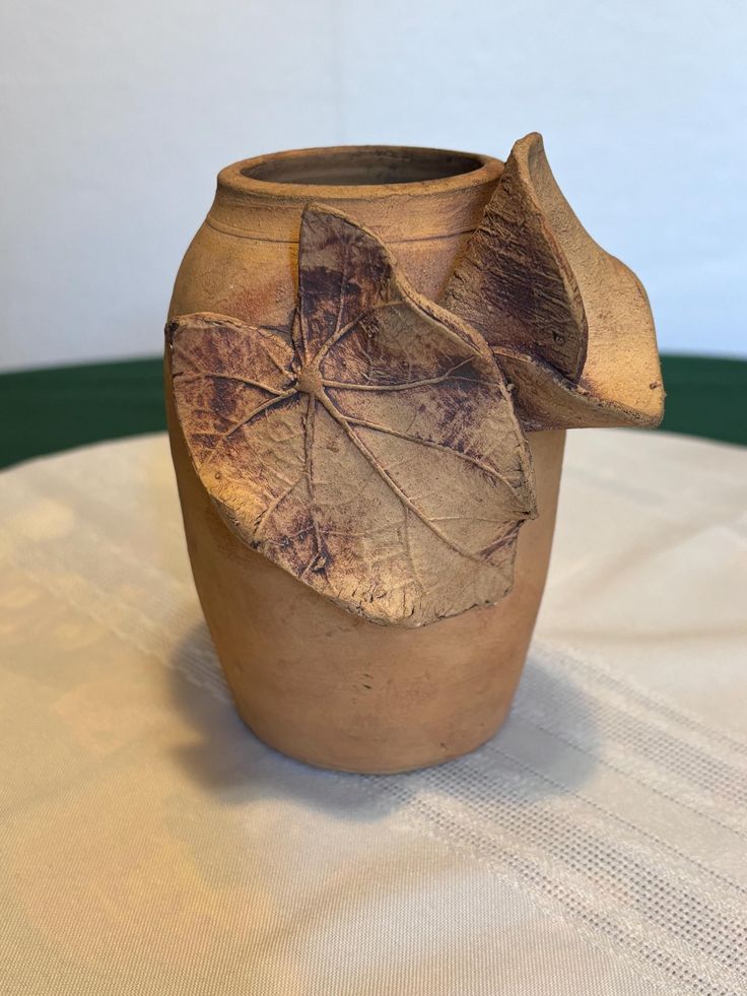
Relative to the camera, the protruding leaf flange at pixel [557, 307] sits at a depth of 47 cm.
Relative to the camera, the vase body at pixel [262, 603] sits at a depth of 53 cm.
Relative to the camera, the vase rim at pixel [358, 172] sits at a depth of 57 cm.
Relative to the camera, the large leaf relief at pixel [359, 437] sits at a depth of 48 cm.
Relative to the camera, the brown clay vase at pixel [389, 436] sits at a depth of 48 cm.
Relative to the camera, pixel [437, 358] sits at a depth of 47 cm.
